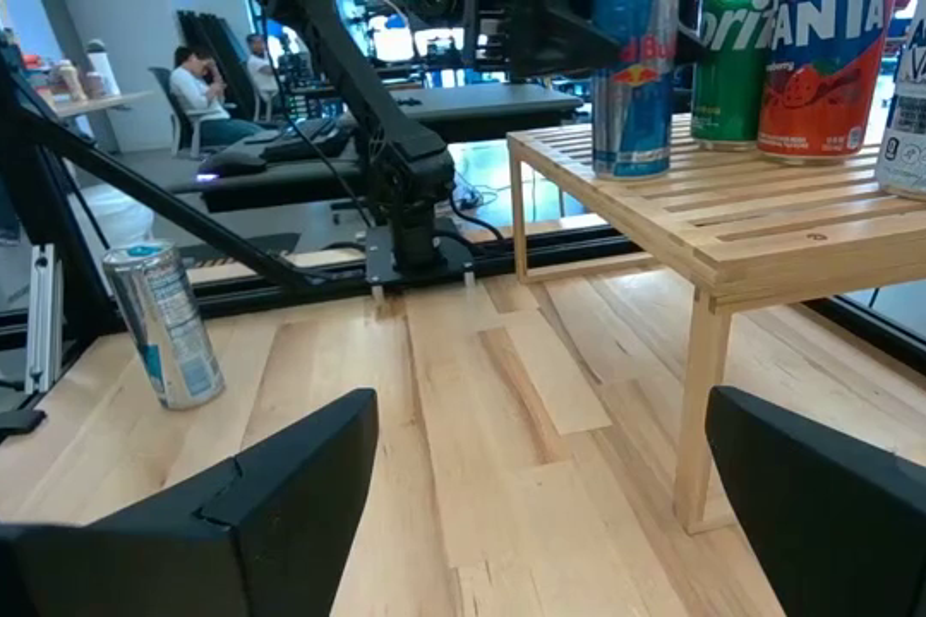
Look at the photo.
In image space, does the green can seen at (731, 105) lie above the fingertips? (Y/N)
Y.
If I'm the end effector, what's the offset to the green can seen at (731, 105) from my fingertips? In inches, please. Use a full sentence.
In the tool frame, the green can seen at (731, 105) is offset from the fingertips by 6 inches to the right, 2 inches up and 13 inches forward.
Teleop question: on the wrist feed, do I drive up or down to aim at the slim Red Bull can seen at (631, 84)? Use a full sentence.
In image space, the end effector points at the slim Red Bull can seen at (631, 84) after moving up.
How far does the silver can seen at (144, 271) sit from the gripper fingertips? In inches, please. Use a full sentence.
Distance from the claw tips to the silver can seen at (144, 271) is estimated at 16 inches.
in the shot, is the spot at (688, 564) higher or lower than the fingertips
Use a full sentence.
The spot at (688, 564) is lower in the shot.
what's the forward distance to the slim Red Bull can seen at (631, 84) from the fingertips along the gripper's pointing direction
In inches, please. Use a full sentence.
Depth-wise, along the approach, the slim Red Bull can seen at (631, 84) lies in front of the fingers by 11 inches.
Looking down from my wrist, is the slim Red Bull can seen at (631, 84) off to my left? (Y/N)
N.
